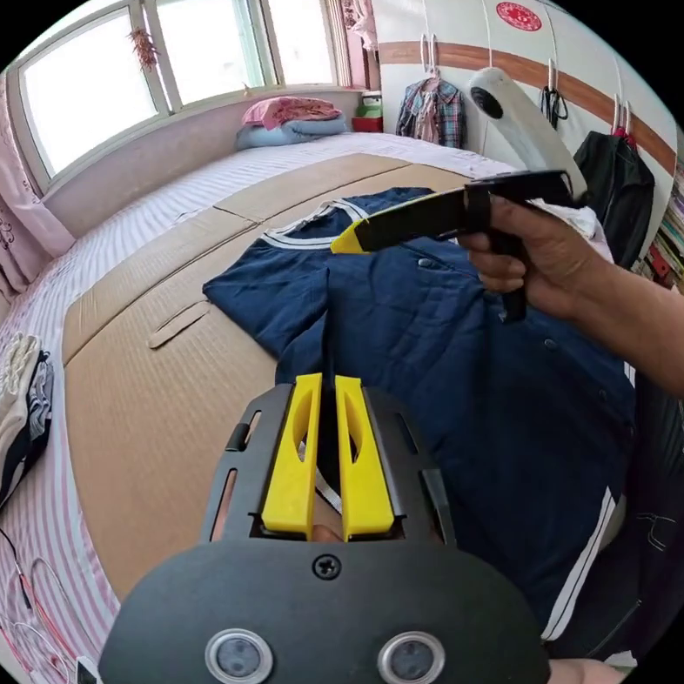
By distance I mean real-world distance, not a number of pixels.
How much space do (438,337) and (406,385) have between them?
0.302 feet

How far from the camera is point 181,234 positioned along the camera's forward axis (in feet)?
2.110

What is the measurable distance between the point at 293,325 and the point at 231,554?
0.327m

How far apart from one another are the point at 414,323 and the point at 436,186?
0.718 m

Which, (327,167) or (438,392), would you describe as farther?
(327,167)

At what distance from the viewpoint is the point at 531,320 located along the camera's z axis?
0.352 metres

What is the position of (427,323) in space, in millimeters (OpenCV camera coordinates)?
(125, -29, 348)

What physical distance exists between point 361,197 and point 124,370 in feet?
2.349

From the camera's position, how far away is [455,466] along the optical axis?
220 millimetres

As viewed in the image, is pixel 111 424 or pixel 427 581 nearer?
pixel 427 581

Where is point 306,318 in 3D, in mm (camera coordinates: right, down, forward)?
(-52, -35, 362)

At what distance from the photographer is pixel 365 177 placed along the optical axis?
0.835m

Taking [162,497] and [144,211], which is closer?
[162,497]

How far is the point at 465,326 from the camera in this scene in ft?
1.099

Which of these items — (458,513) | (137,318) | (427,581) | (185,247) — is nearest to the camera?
(427,581)

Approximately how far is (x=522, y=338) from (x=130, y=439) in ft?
1.997

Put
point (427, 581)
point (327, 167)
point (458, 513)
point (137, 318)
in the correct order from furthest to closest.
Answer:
point (327, 167), point (137, 318), point (458, 513), point (427, 581)

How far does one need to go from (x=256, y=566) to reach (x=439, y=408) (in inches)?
10.39

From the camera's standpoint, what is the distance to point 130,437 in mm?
250

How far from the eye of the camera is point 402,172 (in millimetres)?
882

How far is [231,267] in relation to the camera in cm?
47.7

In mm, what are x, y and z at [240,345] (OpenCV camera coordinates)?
(-152, 3, 349)

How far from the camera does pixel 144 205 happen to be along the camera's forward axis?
1.140m
